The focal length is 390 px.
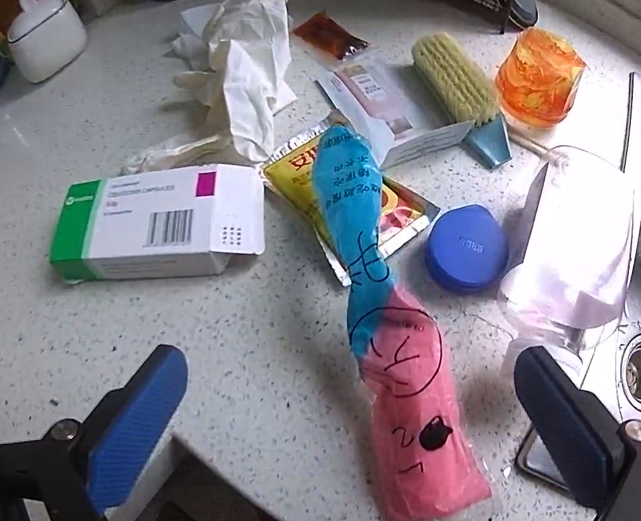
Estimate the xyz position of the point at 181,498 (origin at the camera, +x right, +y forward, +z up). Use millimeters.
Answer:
(-317, 706, -536)

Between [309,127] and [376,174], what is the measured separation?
0.093 metres

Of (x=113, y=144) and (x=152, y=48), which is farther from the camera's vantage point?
(x=152, y=48)

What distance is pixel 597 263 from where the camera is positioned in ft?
0.521

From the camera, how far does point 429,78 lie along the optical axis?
25.2cm

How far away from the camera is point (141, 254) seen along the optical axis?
19.2cm

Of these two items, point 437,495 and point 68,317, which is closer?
point 437,495

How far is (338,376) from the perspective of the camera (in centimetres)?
18.8

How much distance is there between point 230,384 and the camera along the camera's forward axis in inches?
7.43

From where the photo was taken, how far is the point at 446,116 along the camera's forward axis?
251mm

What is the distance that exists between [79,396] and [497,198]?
0.286 metres

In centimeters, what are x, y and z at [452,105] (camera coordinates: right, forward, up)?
(8.7, 23.1, 10.3)

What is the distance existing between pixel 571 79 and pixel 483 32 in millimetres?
142

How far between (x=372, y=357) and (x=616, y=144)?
0.907ft

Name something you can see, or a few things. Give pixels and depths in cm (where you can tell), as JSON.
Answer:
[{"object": "pink-and-blue wrapper", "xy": [393, 345], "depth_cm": 15.7}, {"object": "clear plastic bottle", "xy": [575, 239]}, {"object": "scrub brush", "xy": [459, 90], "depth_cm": 23.0}, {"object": "paper leaflet", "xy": [386, 112], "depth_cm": 25.2}, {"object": "red sauce packet", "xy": [329, 37], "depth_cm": 28.7}, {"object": "orange plastic cup", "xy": [540, 77], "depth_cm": 20.7}]

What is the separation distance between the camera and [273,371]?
0.191m

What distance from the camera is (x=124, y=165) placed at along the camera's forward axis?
23.7 centimetres

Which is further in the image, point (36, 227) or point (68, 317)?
point (36, 227)
